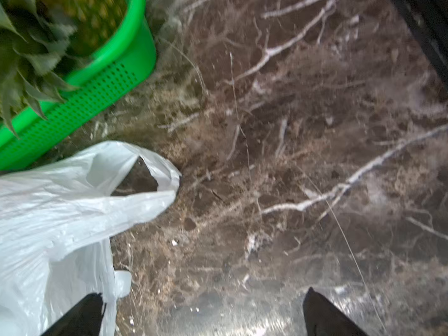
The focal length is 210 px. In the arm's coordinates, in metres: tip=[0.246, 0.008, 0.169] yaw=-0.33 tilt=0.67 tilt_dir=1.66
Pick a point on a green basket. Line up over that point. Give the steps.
Green basket: pixel (104, 87)
Spot straight below the gripper: (244, 251)
Gap right in the image ≈ -0.161 m
Gap up in the image ≈ 0.183 m
Image right, in the arm's axes = (cos(yaw), sin(yaw)) = (cos(-0.33), sin(-0.33)) = (0.946, -0.324)
Image up, in the arm's axes = (-sin(yaw), cos(yaw)) = (0.324, 0.946)
Move = gap right × image right + gap up × image up = -0.161 × (0.946, -0.324) + 0.183 × (0.324, 0.946) = (-0.093, 0.225) m
New position = tip + move = (0.246, 0.008) + (-0.093, 0.225) = (0.153, 0.233) m
Distance to move = √((-0.093)² + 0.225²) = 0.243 m
Already lined up (within 0.02 m)? 0.243 ≥ 0.02, so no
